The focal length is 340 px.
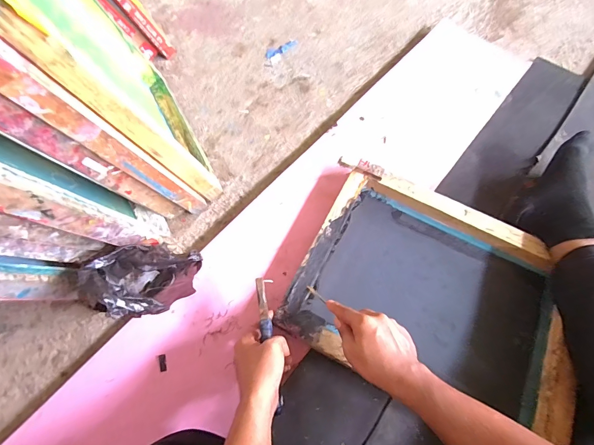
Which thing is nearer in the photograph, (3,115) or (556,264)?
(3,115)

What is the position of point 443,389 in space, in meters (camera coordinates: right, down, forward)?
(0.175, 0.201, 0.420)

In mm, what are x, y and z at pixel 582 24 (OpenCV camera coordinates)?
(775, -542, 975)

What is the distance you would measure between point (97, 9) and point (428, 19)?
847 millimetres

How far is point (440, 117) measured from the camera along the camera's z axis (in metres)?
0.828

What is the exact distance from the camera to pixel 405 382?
43.3 centimetres

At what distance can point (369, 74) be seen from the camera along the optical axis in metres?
0.869

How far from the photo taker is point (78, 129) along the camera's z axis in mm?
409

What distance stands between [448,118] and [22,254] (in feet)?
2.864

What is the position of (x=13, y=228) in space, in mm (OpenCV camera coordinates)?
(-342, 7, 399)

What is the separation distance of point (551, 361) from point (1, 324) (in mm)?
912

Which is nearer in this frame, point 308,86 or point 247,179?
point 247,179

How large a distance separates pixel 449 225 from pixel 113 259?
60.0cm

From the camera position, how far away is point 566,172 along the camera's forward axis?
2.233 feet

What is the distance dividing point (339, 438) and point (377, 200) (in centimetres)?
42.9

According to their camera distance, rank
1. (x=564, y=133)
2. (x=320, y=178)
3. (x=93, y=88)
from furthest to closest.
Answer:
(x=564, y=133)
(x=320, y=178)
(x=93, y=88)

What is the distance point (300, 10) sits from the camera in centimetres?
98.1

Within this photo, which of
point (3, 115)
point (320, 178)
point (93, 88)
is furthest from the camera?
point (320, 178)

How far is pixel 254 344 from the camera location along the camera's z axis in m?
0.486

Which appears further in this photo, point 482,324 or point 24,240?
point 482,324

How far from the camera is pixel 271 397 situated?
1.444 ft

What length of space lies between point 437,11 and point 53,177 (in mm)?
1060

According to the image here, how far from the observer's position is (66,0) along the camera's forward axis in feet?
1.787
